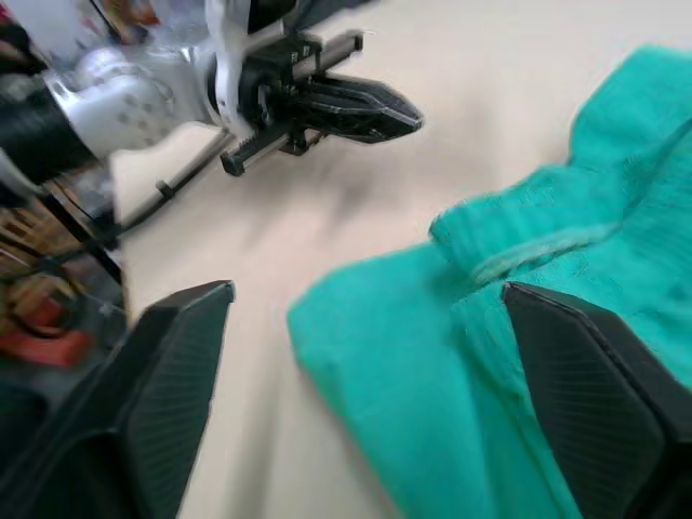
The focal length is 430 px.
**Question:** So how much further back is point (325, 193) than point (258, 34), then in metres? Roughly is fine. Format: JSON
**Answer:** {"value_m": 0.05}

